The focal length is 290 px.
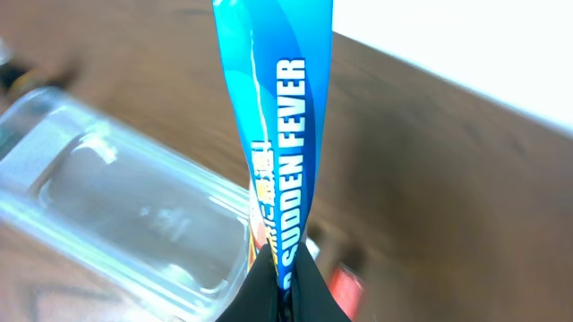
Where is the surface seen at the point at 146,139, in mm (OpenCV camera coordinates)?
(-204, -29, 430)

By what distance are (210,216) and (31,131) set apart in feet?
0.976

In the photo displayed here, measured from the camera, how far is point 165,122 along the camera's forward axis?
44.3 centimetres

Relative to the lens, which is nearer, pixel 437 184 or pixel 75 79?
pixel 437 184

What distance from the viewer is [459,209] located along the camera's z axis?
0.421 meters

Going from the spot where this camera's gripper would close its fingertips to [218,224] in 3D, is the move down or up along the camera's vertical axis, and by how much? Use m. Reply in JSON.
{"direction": "down", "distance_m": 0.053}

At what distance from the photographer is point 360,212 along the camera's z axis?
1.345ft

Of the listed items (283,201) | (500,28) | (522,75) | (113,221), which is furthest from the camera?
(522,75)

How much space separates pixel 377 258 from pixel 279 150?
0.369 meters

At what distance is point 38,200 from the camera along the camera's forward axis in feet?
1.269

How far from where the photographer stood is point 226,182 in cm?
41.3

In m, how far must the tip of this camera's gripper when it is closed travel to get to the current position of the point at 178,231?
0.327

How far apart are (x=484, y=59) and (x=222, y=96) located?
0.424 metres

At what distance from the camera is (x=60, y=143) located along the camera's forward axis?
0.419 meters

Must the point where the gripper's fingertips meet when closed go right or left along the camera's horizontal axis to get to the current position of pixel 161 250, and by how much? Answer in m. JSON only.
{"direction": "left", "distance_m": 0.158}

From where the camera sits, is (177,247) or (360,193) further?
(360,193)

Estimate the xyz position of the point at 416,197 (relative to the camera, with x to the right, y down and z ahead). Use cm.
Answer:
(19.4, 5.5, 42.4)

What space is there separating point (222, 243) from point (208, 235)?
0.022 meters

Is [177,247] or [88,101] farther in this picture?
[88,101]

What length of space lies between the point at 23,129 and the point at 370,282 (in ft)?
1.764

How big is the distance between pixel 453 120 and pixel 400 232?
0.218 metres

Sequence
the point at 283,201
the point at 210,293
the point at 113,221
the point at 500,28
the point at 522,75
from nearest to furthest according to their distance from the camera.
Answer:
the point at 283,201, the point at 210,293, the point at 113,221, the point at 500,28, the point at 522,75

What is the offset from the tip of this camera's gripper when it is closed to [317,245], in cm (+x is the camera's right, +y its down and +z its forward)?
(4.5, 8.0, 29.4)

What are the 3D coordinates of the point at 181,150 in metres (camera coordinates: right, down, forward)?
(-0.151, -0.013, 0.427)

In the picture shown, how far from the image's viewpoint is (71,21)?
0.506 meters

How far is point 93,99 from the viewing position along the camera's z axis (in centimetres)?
45.0

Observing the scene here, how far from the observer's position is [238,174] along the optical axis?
419 mm
